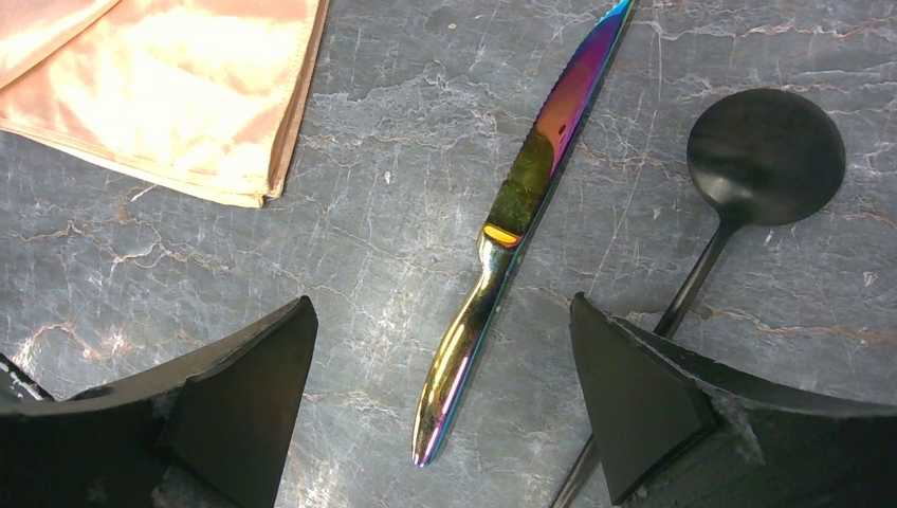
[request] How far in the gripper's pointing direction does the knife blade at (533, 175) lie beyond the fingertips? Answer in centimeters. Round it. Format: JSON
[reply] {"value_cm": 7}
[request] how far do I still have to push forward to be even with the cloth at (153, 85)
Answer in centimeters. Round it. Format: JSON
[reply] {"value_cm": 16}
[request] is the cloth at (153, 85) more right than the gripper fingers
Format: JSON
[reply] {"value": false}
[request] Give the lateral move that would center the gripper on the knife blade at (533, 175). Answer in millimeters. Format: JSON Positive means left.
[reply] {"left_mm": -38}
